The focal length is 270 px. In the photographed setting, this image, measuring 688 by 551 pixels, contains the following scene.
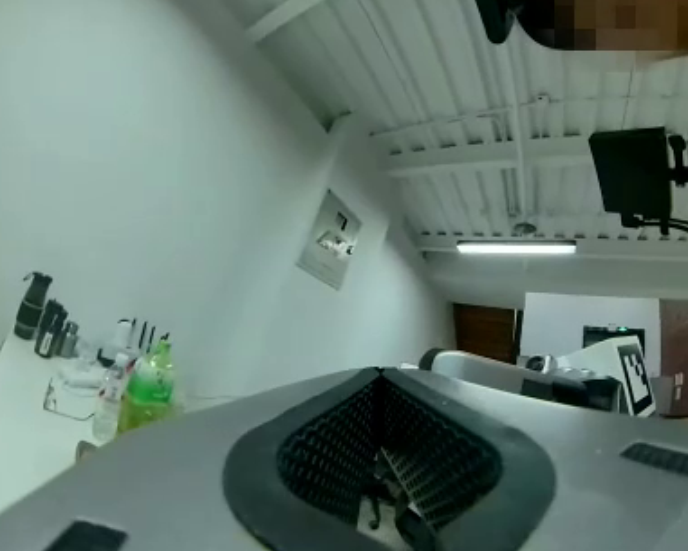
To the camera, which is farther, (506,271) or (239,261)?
(506,271)

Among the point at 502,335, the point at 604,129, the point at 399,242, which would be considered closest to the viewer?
the point at 604,129

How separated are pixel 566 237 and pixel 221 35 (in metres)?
3.71

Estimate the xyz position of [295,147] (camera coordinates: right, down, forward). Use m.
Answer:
(-0.359, -0.894, 1.788)

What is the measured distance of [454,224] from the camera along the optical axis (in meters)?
3.13

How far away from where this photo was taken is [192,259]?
4.487ft

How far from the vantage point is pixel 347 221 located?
79.27 inches

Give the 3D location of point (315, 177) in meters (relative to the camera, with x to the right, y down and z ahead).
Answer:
(-0.215, -0.690, 1.864)

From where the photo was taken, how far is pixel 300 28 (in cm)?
136.6

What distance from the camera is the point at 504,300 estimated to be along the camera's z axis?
4.00 meters

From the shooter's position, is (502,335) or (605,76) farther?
(502,335)

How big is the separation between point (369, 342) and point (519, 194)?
6.966 ft

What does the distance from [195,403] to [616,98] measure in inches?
120.35

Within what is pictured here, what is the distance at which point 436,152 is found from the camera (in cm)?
206.3

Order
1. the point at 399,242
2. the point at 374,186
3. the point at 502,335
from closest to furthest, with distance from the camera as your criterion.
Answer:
the point at 374,186
the point at 399,242
the point at 502,335

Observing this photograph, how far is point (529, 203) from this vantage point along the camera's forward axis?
7.327 ft

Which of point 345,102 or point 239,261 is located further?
point 345,102

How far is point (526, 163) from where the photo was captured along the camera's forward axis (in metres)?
1.61

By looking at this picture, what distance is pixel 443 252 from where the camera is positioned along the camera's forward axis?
3789 mm

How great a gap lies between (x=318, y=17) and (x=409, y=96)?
82.4cm

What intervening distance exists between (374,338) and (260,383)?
1608mm

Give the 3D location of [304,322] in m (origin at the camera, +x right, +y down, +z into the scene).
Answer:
(-0.258, 0.306, 1.782)

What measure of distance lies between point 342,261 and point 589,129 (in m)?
2.05
